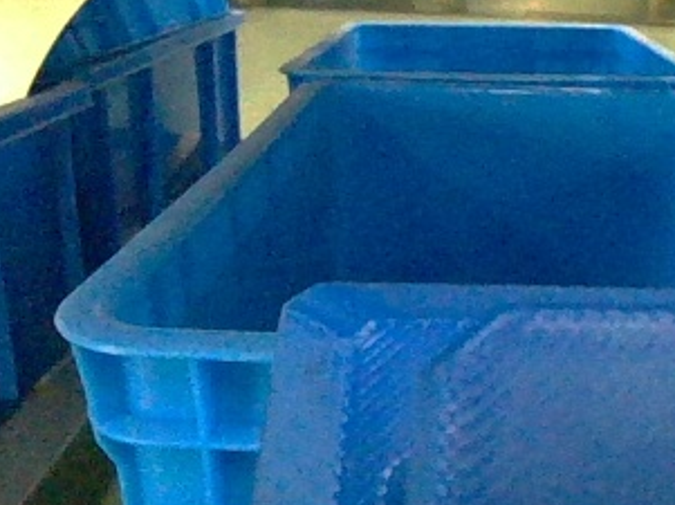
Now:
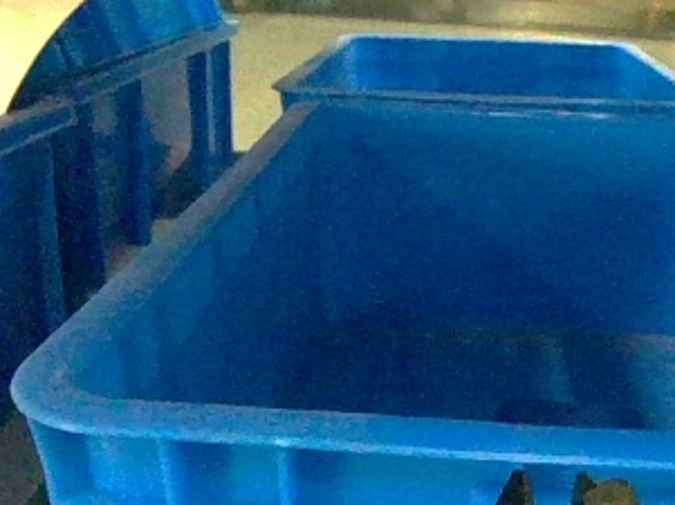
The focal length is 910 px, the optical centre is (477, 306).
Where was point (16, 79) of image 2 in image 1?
[36, 63]
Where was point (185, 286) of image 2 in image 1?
[204, 243]
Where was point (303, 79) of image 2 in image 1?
[309, 63]
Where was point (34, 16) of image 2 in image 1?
[51, 2]
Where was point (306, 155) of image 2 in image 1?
[313, 133]
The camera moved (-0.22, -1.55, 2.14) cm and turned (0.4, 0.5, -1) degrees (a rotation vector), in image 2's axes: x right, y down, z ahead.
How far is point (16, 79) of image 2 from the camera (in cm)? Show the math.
Same point in image 1: (36, 63)
Lens distortion: small
Without the rotation = (36, 63) rotated by (-0.4, -0.5, 1) degrees = (31, 61)
Disparity in y = 61 − 79 = -18 px
Pixels from centre = 61 − 306 = -245 px
Depth = (focal length × move down − pixels from centre × move ahead) ÷ disparity = (910 × (-1.55) − (-245) × 2.14) ÷ (-18) = (-1410.5 − (-524.3)) ÷ (-18) = -886.2 ÷ (-18) = 49.2 cm
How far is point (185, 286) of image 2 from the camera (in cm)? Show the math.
Same point in image 1: (204, 243)
Lens distortion: small
Without the rotation = (204, 243) rotated by (-0.4, -0.5, 1) degrees = (197, 244)
Disparity in y = 244 − 286 = -42 px
Pixels from centre = 244 − 306 = -62 px
Depth = (focal length × move down − pixels from centre × move ahead) ÷ disparity = (910 × (-1.55) − (-62) × 2.14) ÷ (-42) = (-1410.5 − (-132.68)) ÷ (-42) = -1277.82 ÷ (-42) = 30.4 cm
